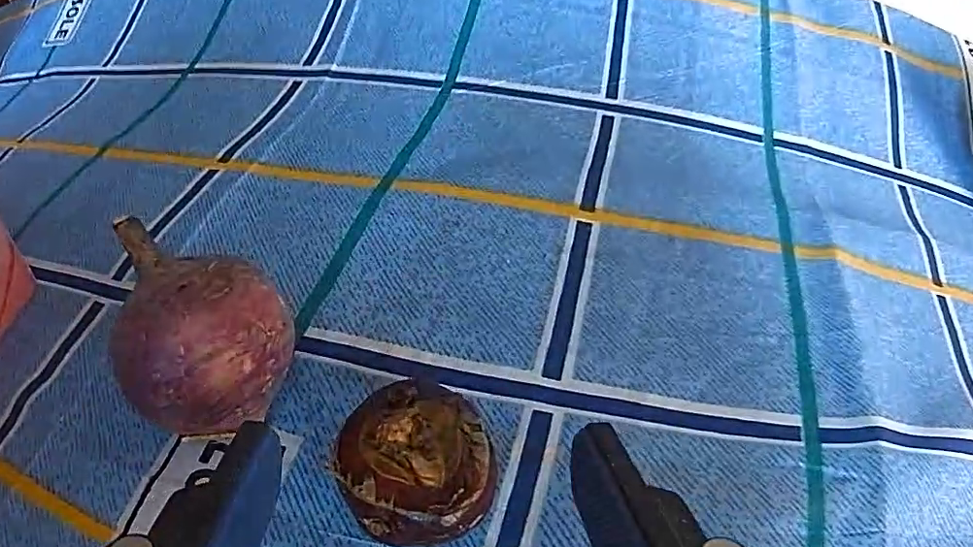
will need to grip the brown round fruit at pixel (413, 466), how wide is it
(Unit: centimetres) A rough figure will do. 4 centimetres.
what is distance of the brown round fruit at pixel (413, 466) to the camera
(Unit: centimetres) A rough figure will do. 13 centimetres.
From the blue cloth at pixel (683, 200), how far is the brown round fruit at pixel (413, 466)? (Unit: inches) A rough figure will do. 6 inches.
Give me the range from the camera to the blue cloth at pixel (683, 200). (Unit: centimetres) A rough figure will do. 21 centimetres.
